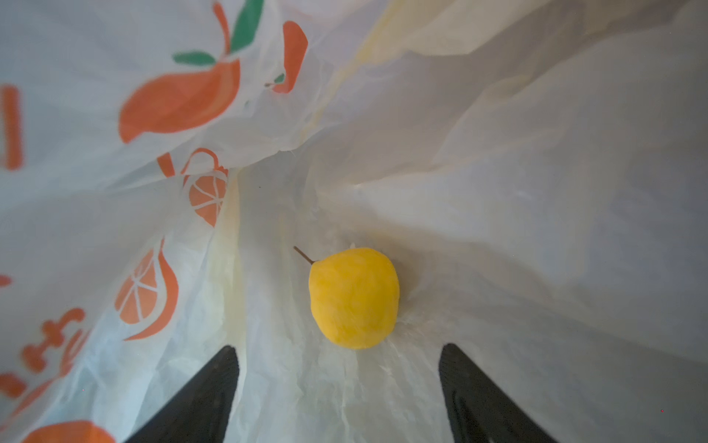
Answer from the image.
In the gripper's forward direction, the gap from the tips to the plastic carrier bag at [498, 192] measures 7 cm.
To line up on the plastic carrier bag at [498, 192], the camera view shows the gripper should go up.
From the hand's current position, the plastic carrier bag at [498, 192] is to the right.
